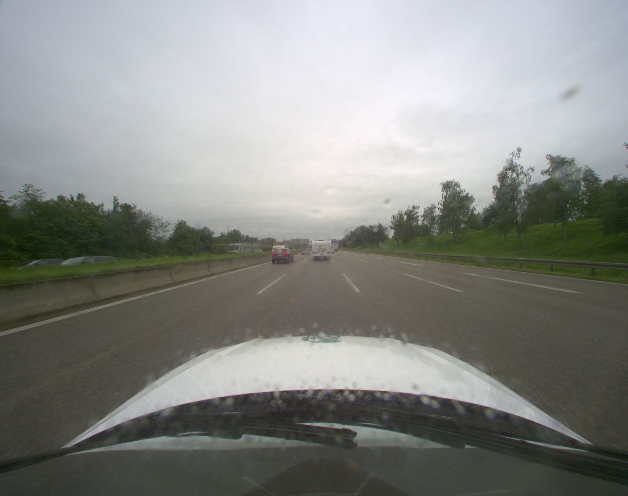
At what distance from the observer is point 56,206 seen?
3444 cm

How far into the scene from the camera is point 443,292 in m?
8.05

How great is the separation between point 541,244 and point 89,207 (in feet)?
220

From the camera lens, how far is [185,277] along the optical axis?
11.4 m

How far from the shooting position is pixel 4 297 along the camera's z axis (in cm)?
499

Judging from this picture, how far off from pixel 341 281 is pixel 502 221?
93.2 feet

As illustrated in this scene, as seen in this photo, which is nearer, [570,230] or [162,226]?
[570,230]

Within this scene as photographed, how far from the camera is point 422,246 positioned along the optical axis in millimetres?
57102

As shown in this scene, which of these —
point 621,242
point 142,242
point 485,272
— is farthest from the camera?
point 142,242

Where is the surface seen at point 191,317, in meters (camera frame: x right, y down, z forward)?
(-2.85, 1.59, 5.29)

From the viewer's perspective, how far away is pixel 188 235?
66.9 m

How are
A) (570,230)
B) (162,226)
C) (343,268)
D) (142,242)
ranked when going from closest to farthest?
(343,268) < (570,230) < (142,242) < (162,226)

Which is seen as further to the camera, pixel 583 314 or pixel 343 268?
pixel 343 268

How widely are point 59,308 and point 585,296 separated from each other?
14.6 m

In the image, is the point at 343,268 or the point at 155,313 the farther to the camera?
the point at 343,268

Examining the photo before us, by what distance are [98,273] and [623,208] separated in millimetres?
29895

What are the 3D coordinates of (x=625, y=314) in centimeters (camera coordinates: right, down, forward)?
(674, 148, 516)

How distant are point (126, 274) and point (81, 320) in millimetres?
3406

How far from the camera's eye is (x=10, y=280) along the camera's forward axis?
5219mm

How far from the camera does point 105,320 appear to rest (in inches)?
201

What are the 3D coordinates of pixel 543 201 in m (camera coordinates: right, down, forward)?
(26.23, -5.19, 27.44)

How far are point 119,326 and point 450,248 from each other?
4842 centimetres

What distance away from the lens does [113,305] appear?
256 inches
